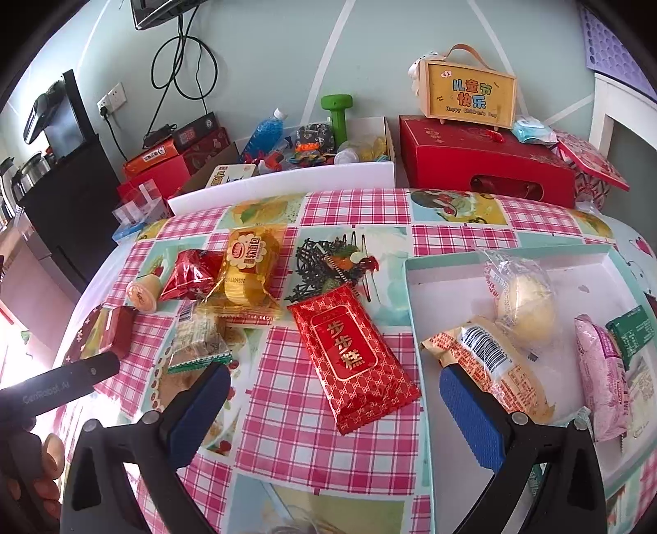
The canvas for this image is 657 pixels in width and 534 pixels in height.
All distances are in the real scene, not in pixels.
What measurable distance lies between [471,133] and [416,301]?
39.9 cm

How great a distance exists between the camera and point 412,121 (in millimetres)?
430

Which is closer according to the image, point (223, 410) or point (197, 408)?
point (197, 408)

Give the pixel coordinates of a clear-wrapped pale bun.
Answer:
(526, 306)

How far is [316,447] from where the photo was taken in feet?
0.482

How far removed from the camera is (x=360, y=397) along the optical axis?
6.23 inches

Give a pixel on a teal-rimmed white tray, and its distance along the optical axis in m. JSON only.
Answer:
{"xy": [451, 294], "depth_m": 0.202}

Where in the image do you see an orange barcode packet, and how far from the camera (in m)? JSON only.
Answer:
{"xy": [491, 362], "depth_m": 0.123}

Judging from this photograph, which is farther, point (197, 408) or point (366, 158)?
point (366, 158)

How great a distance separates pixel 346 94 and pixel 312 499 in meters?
0.646

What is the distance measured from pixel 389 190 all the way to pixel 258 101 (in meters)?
0.476

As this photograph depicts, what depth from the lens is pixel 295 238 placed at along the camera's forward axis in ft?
0.896

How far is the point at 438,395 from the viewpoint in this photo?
0.153 m

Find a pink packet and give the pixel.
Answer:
[602,372]

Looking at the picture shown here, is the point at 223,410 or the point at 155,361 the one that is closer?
the point at 223,410

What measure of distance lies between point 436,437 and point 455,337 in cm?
6.8

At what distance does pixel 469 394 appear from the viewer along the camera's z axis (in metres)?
0.077

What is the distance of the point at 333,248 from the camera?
257 mm

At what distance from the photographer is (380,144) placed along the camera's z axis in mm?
477

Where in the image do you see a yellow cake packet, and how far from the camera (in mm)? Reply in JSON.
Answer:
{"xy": [249, 270], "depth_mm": 199}

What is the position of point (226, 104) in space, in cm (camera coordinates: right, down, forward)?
(-28.2, -49.1, 49.1)

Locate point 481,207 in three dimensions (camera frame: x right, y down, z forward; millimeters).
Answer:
(178, -99, 255)

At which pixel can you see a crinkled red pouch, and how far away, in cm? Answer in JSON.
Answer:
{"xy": [191, 272], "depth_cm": 20.9}
